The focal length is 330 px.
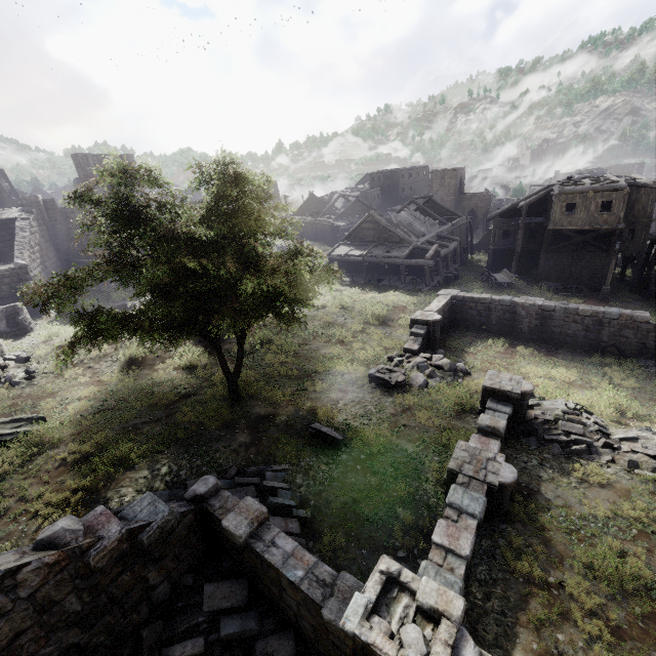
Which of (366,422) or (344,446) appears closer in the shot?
(344,446)

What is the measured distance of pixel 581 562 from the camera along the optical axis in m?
7.83

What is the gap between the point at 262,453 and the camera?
1152cm

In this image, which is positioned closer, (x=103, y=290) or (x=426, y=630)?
(x=426, y=630)

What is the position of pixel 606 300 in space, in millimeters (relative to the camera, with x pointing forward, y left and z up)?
(27203, -23080, 2253)

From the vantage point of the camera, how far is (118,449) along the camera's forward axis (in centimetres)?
1177

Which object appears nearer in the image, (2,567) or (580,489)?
(2,567)

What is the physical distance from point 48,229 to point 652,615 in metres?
44.2

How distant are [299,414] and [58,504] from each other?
7908 mm

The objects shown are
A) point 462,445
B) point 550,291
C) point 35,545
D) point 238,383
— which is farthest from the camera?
point 550,291

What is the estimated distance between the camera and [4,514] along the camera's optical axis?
30.8 ft

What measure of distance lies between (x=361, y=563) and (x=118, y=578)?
533cm

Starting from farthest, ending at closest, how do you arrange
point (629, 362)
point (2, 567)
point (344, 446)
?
point (629, 362), point (344, 446), point (2, 567)

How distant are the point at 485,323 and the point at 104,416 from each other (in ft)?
71.8

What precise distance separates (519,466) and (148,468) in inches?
486

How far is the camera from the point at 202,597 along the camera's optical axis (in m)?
6.91

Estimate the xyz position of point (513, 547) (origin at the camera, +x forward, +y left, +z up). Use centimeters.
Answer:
(829, -468, -556)

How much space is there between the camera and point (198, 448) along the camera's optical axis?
38.3 feet

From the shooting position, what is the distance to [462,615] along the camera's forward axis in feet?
15.5

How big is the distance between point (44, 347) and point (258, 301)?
48.7ft

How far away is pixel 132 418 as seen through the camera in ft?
44.7

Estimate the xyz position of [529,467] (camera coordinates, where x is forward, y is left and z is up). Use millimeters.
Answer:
(11008, -6759, -4696)

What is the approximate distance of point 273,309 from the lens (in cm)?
1236
